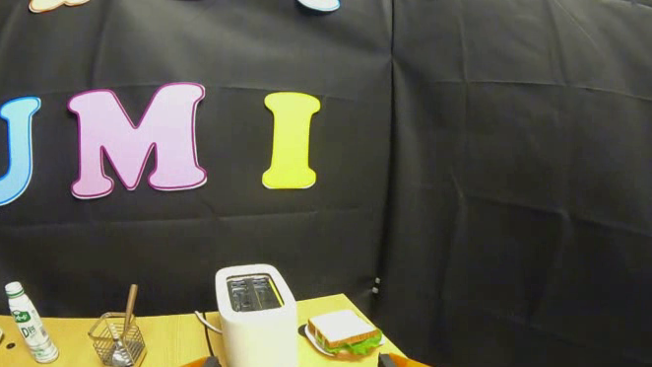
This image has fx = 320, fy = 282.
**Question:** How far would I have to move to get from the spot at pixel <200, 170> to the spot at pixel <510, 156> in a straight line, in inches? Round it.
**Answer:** Estimated: 32 inches.

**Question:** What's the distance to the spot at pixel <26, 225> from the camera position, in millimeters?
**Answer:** Estimated at 555 millimeters.

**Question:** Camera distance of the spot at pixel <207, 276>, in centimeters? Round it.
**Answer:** It's 81 centimeters away.

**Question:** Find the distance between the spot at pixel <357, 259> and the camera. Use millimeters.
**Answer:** I'd estimate 1041 millimeters.

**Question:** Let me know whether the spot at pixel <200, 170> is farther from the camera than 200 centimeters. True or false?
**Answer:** False.

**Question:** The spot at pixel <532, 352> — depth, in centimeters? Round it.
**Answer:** The spot at pixel <532, 352> sits about 60 centimeters away.

